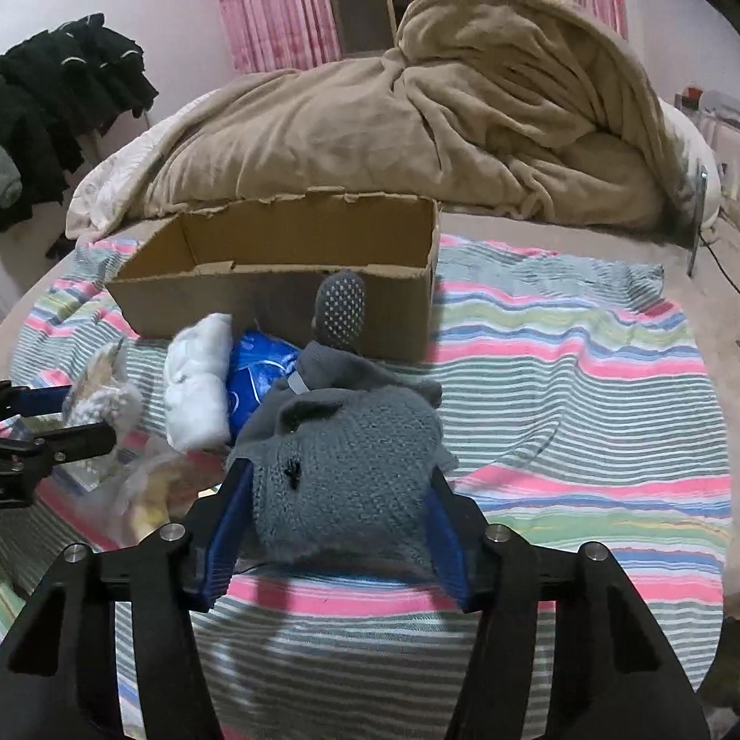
the crumpled tan blanket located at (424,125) to the grey dotted sock located at (341,307) dist ... 0.404 m
est. length of the grey dotted sock ... 0.037 m
the crumpled tan blanket z-depth ... 0.385 m
camera-to-grey dotted sock distance ... 0.159 m
width of the grey dotted sock in scene ... 0.024 m
farther one between the grey knitted garment and the blue packet ... The blue packet
